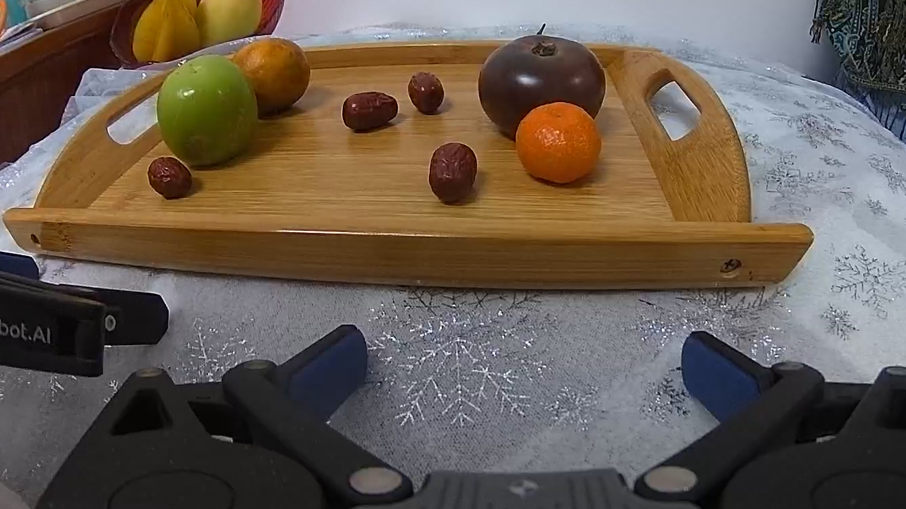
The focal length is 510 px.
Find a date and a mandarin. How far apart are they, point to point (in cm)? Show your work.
Date: at (452, 172), depth ≈ 20.1 cm
Mandarin: at (558, 143), depth ≈ 20.9 cm
Offset in the image plane ≈ 4.5 cm
Depth offset = 20.9 - 20.1 = 0.8 cm
Straight-line distance = √(offset in the image plane² + depth offset²) = √(4.5² + 0.8²) = 4.6 cm
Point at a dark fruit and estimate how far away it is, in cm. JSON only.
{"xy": [542, 76], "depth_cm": 23.6}
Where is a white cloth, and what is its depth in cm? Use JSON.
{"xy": [870, 216], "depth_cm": 23.0}
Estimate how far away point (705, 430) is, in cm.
13.2
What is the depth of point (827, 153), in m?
0.301
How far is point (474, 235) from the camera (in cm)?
16.0
